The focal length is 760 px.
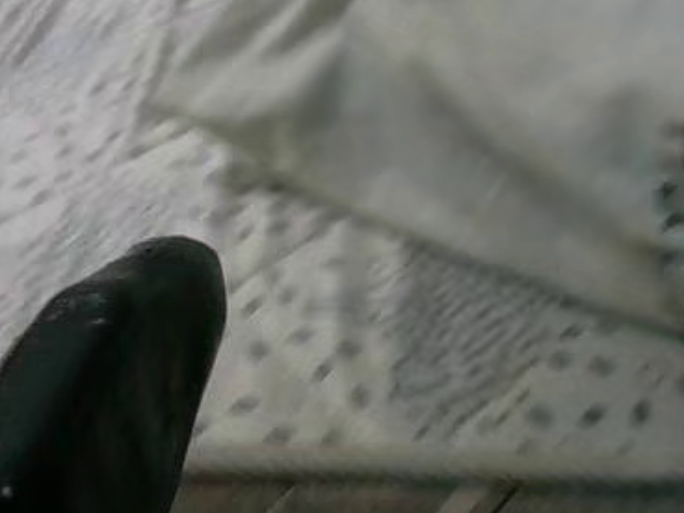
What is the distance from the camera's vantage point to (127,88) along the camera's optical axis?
400 millimetres

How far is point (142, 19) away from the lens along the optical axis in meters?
0.45

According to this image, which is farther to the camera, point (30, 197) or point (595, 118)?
point (30, 197)

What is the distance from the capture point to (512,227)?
0.26m

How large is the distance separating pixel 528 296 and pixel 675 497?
0.278ft

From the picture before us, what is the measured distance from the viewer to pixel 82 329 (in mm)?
73

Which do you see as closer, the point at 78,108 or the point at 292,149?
the point at 292,149

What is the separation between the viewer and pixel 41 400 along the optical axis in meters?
0.07

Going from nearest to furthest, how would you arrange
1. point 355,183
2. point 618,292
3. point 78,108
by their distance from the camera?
point 618,292 → point 355,183 → point 78,108

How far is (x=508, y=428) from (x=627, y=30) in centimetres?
12.8

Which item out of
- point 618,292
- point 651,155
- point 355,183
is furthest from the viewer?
point 355,183

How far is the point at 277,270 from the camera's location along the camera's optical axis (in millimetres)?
299

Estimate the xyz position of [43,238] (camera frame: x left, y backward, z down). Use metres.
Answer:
(0.123, -0.326, -0.008)

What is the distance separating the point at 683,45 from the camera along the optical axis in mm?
195

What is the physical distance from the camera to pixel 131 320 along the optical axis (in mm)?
76

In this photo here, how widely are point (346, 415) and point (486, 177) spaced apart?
93 mm

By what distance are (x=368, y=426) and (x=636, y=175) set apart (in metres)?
0.12

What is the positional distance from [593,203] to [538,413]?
0.07 metres

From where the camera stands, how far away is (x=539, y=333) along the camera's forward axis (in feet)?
0.87

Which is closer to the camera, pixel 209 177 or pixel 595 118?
pixel 595 118

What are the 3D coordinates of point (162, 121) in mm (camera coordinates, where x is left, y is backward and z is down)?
(86, -376, -66)

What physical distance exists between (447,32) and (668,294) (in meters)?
0.11

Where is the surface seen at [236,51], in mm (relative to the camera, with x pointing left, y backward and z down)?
(41, -303, -81)
